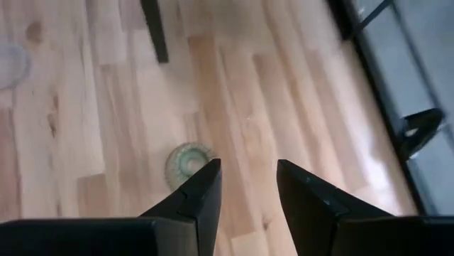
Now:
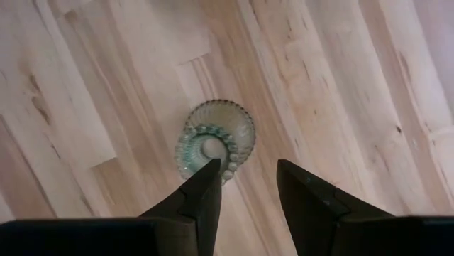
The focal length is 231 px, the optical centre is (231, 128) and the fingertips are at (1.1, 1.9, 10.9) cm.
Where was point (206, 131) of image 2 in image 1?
[196, 148]
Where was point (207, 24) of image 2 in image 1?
[199, 94]
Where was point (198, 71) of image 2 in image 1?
[187, 122]
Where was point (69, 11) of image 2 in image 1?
[105, 64]
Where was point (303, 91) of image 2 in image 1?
[256, 150]
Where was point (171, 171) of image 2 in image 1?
[146, 193]
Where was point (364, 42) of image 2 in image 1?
[295, 126]
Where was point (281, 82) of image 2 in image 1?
[242, 141]
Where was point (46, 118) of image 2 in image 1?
[53, 132]
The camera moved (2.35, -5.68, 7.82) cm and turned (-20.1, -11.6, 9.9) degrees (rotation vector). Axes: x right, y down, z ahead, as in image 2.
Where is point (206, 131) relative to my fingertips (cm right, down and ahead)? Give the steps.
In image 1: (196, 148)
Lens distortion: small
With the camera's turn undone = (196, 148) rotated by (20.1, 11.6, -9.9) degrees = (240, 68)
Shift in y = 68 - 131 = -63 px
Pixels from centre = 68 - 128 = -60 px
Depth = (focal length * move down - pixels from centre * move ahead) / shift = (231 * (-5.68) - (-60) * 7.82) / (-63) = (-1312.08 - (-469.2)) / (-63) = -842.88 / (-63) = 13.4 cm
Right of the camera = (x - centre x) * depth / focal length = (206 - 231) * 13.4 / 231 = -1.5 cm
Down from the camera = (y - centre y) * depth / focal length = (131 - 128) * 13.4 / 231 = 0.2 cm
Offset = (right, down, depth) - fingertips = (-1.5, 0.2, 13.4) - (1.1, 1.9, 10.9) = (-2.6, -1.7, 2.5) cm
Between the fingers? no
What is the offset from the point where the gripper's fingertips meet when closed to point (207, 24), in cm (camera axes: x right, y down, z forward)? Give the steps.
In image 1: (199, 94)
Lens distortion: small
With the camera's turn undone = (199, 94) rotated by (20.1, 11.6, -9.9) degrees = (232, 7)
Shift in x = 232 - 207 = 25 px
Pixels from centre = 232 - 231 = 1 px
Depth = (focal length * move right - pixels from centre * move ahead) / shift = (231 * 2.35 - 1 * 7.82) / 25 = (542.85 - 7.82) / 25 = 535.03 / 25 = 21.4 cm
Right of the camera = (x - centre x) * depth / focal length = (207 - 231) * 21.4 / 231 = -2.2 cm
Down from the camera = (y - centre y) * depth / focal length = (24 - 128) * 21.4 / 231 = -9.6 cm
Offset = (right, down, depth) - fingertips = (-2.2, -9.6, 21.4) - (1.1, 1.9, 10.9) = (-3.3, -11.5, 10.5) cm
Between the fingers? no
